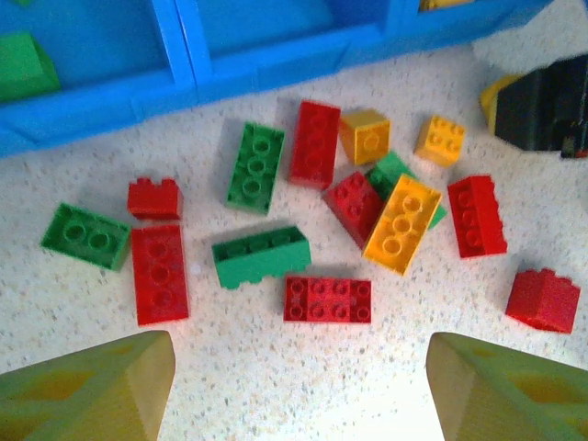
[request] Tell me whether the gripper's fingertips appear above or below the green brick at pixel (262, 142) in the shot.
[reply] below
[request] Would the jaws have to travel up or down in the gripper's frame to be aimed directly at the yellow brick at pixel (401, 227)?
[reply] down
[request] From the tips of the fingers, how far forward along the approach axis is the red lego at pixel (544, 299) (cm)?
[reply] 14.8
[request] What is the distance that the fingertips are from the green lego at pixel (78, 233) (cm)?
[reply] 20.4
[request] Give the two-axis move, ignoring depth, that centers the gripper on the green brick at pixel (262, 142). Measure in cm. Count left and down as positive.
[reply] (2.9, -0.3)
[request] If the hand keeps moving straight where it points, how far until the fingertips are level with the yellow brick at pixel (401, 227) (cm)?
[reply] 15.2
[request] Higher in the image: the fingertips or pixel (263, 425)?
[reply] the fingertips
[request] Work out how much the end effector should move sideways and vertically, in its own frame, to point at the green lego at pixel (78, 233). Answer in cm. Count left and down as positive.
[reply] (14.6, 4.2)
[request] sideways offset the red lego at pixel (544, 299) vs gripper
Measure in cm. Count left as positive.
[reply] -18.6
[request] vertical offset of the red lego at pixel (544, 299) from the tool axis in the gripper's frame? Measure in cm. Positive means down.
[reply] 10.2
